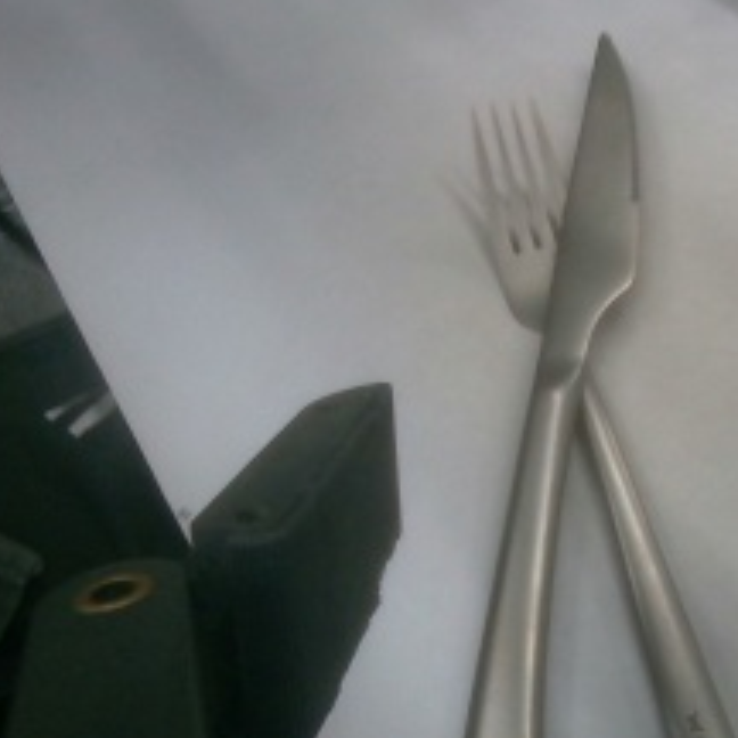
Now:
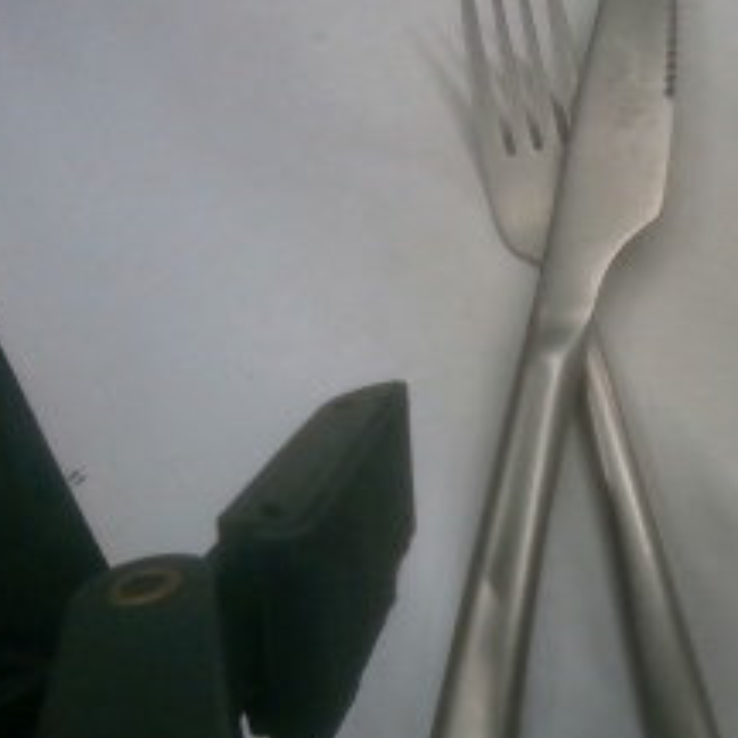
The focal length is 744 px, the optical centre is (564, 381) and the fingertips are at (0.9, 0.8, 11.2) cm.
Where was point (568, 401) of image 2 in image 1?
[570, 428]
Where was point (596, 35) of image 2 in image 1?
[577, 162]
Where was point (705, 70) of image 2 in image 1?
[662, 182]
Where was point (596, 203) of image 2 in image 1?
[584, 278]
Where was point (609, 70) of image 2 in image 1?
[590, 185]
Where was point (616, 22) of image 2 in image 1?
[592, 152]
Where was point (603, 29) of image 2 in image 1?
[582, 157]
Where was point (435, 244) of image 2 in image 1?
[460, 322]
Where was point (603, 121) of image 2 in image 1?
[587, 219]
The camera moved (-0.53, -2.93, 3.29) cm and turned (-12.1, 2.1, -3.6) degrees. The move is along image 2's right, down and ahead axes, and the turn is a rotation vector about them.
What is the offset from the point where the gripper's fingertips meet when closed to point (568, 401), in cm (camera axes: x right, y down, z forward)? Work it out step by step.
Same point in image 1: (570, 428)
Lens distortion: small
Corrected for the turn = (570, 428) rotated by (12.1, -2.1, 3.6) degrees = (545, 269)
Disparity in y = 269 - 401 = -132 px
Pixels from centre = 269 - 381 = -112 px
Depth = (focal length × move down - pixels from centre × move ahead) / disparity = (744 × (-2.93) - (-112) × 3.29) / (-132) = (-2179.92 - (-368.48)) / (-132) = -1811.44 / (-132) = 13.7 cm
Right of the camera = (x - centre x) × depth / focal length = (568 - 564) × 13.7 / 744 = 0.1 cm
Down from the camera = (y - centre y) × depth / focal length = (401 - 381) × 13.7 / 744 = 0.4 cm
Offset = (right, down, depth) - fingertips = (0.1, 0.4, 13.7) - (0.9, 0.8, 11.2) = (-0.8, -0.4, 2.5) cm
Would the fingertips close on that exact spot? no
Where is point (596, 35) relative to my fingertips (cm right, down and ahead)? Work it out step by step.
Same point in image 1: (577, 162)
Lens distortion: small
Corrected for the turn = (577, 162) rotated by (12.1, -2.1, 3.6) degrees = (570, -22)
Disparity in y = -22 - 35 = -57 px
Pixels from centre = -22 - 381 = -403 px
Depth = (focal length × move down - pixels from centre × move ahead) / disparity = (744 × (-2.93) - (-403) × 3.29) / (-57) = (-2179.92 - (-1325.87)) / (-57) = -854.05 / (-57) = 15.0 cm
Right of the camera = (x - centre x) × depth / focal length = (596 - 564) × 15.0 / 744 = 0.6 cm
Down from the camera = (y - centre y) × depth / focal length = (35 - 381) × 15.0 / 744 = -7.0 cm
Offset = (right, down, depth) - fingertips = (0.6, -7.0, 15.0) - (0.9, 0.8, 11.2) = (-0.3, -7.8, 3.8) cm
Would the fingertips close on that exact spot? no
